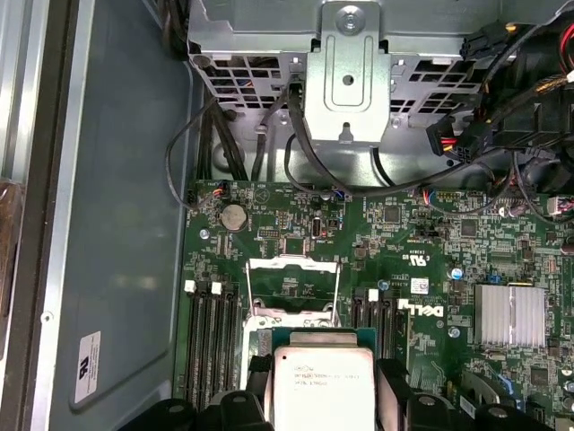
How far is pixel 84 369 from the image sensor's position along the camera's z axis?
167 mm

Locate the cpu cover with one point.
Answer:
(292, 265)

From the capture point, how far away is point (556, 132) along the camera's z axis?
0.20 metres

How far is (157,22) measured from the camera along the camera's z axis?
0.726ft

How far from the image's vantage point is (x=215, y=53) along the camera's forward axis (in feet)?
0.70

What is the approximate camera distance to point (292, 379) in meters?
0.14

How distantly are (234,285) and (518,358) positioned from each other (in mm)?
219

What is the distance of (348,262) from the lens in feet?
0.90

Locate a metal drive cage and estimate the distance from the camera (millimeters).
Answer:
[349,63], 203 millimeters

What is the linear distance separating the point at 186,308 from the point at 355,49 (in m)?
0.22

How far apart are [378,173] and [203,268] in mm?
161

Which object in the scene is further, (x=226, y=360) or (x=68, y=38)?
(x=226, y=360)

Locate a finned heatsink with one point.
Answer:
(510,316)

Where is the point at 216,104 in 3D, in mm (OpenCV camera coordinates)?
(-58, -95, 290)

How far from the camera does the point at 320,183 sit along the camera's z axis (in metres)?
0.28

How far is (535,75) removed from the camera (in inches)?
7.74

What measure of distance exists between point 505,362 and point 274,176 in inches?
8.89

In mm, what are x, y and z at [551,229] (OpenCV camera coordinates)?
(199, 7, 265)

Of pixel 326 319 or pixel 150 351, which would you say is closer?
pixel 150 351

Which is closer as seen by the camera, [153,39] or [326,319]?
[153,39]
